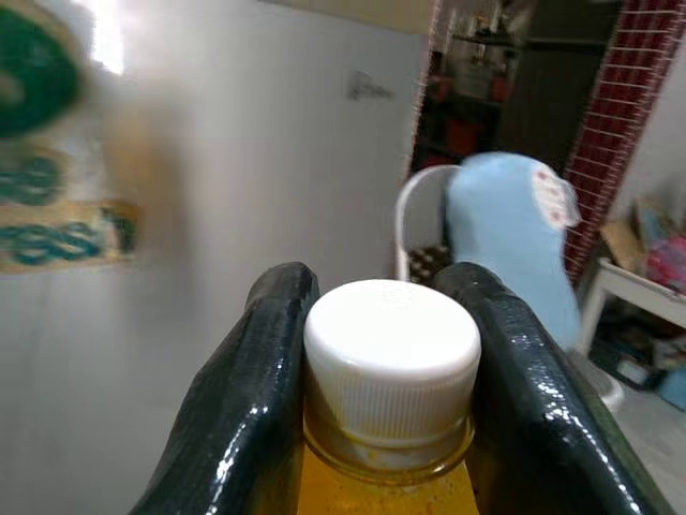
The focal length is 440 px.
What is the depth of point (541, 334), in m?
0.066
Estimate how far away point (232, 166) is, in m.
0.318
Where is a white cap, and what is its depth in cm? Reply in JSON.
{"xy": [393, 348], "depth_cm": 6.3}
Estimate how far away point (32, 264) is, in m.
0.275
